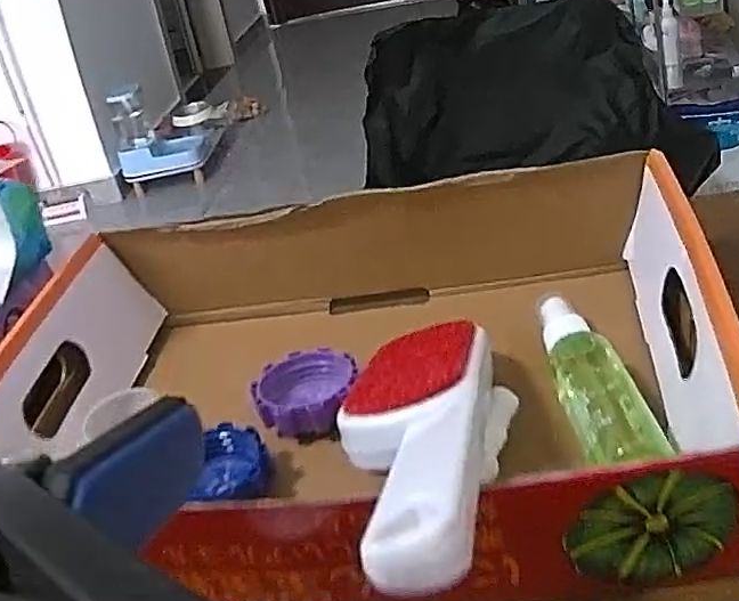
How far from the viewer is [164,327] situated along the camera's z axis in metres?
0.52

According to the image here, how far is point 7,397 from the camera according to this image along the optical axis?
380 millimetres

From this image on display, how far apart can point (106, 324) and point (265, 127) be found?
280.1 cm

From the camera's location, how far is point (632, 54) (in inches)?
54.28

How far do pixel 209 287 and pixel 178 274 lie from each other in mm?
20

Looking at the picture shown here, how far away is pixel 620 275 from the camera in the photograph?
453 mm

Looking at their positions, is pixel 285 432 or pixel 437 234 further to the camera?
pixel 437 234

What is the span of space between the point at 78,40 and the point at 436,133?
1714 mm

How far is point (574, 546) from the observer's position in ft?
0.87

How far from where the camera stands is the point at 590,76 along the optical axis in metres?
1.40

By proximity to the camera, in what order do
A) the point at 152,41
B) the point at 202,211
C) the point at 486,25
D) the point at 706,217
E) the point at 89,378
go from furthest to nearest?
the point at 152,41
the point at 202,211
the point at 486,25
the point at 706,217
the point at 89,378

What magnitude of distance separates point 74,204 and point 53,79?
1.453 feet

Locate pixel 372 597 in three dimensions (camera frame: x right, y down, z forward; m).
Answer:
(-0.001, 0.107, 0.294)

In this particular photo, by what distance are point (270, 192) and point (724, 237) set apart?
2272 mm

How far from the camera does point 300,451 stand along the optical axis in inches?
15.49

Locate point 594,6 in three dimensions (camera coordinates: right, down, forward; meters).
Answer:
(0.387, -0.511, 1.379)

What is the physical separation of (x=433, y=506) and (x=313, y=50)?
400.5 centimetres

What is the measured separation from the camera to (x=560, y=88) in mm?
1415

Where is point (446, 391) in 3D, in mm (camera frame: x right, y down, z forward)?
(27, 32, 299)

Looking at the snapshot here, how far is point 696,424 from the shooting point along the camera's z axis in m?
0.31

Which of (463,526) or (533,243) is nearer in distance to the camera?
(463,526)

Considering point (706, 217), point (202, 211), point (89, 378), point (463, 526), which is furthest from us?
point (202, 211)

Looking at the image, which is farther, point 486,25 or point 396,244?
point 486,25
